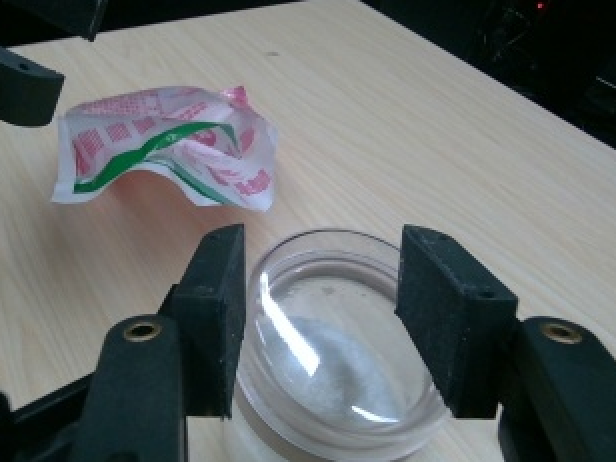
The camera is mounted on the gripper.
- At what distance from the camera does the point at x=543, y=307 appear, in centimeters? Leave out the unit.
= 29.9
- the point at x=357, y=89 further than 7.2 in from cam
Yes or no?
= Yes
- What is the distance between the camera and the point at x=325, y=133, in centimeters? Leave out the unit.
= 39.1
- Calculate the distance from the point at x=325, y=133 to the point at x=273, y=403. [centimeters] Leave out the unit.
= 29.5
